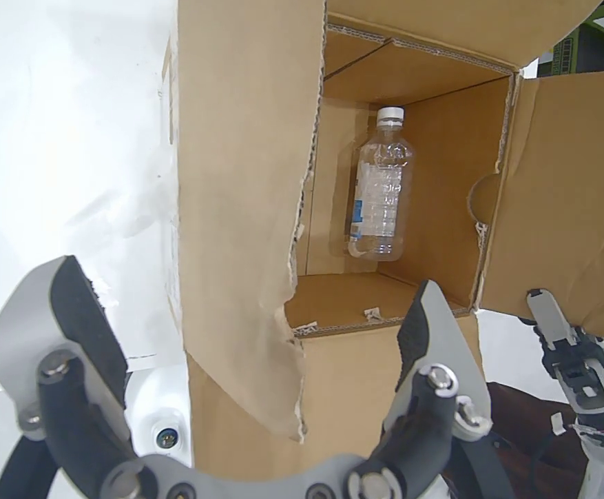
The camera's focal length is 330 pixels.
Between the spot at pixel (160, 53) and the spot at pixel (585, 461), the lens is nearest to the spot at pixel (160, 53).
Seen from the camera, the spot at pixel (434, 67) lies at a depth of 314 millimeters.
For the spot at pixel (513, 415) versus the spot at pixel (391, 42), the deeper object is the spot at pixel (513, 415).
From where the picture was taken, the spot at pixel (94, 427) is about 64 millimeters away.
The spot at pixel (545, 409) sits 914 millimeters from the camera.
A straight line from the spot at pixel (94, 427) to the spot at pixel (160, 53) would be 366 millimeters long.
